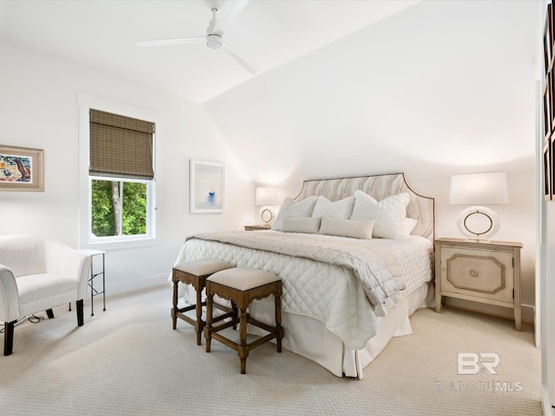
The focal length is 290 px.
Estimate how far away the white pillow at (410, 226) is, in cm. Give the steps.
Endpoints: (407, 217), (407, 236)
Actual size: about 21.4 cm
Size in the image = 236 - 217 = 19 px
Distance = focal length * actual size / size in the image = 290 * 21.4 / 19 = 326.6 cm
